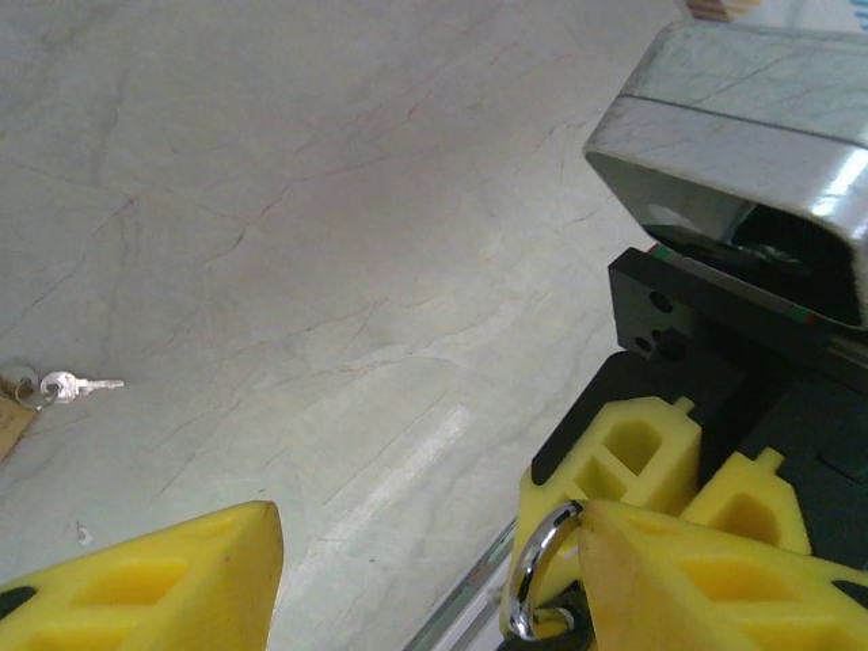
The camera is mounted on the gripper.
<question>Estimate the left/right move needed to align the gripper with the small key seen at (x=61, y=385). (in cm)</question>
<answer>16.8 cm left</answer>
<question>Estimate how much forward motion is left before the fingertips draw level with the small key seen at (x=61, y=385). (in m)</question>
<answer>around 0.139 m</answer>
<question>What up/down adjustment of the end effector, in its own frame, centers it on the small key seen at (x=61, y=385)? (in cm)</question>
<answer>5.8 cm down</answer>
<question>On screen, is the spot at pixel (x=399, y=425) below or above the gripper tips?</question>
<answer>above</answer>
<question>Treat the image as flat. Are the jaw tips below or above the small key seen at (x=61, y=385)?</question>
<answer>below</answer>
